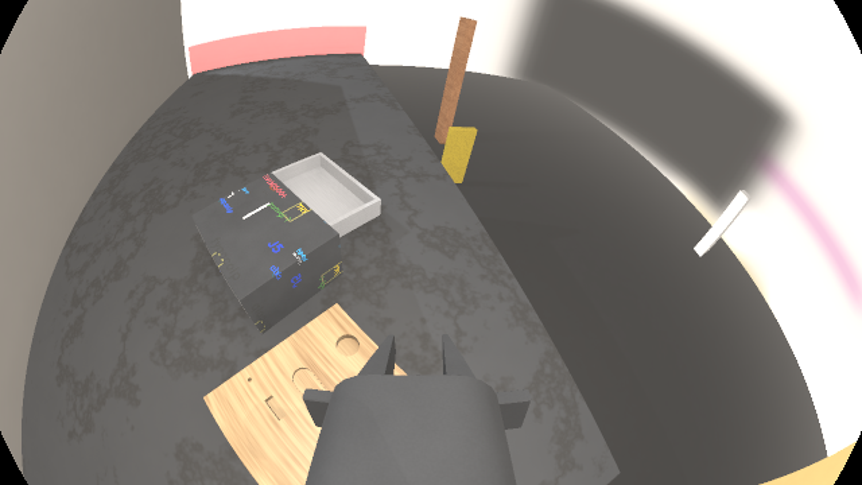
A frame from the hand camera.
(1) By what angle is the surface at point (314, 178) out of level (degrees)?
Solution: 0
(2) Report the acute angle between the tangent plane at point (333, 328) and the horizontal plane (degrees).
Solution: 0
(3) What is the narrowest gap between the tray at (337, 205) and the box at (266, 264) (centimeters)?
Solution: 0.5
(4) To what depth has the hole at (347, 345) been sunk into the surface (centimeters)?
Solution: 0.8
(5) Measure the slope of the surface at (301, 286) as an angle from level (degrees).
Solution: 90
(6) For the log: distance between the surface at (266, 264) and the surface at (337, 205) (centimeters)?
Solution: 16.1
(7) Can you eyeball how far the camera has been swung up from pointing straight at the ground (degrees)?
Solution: 44
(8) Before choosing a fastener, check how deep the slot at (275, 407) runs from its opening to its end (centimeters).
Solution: 0.6
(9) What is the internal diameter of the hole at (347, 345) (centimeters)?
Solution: 2.1
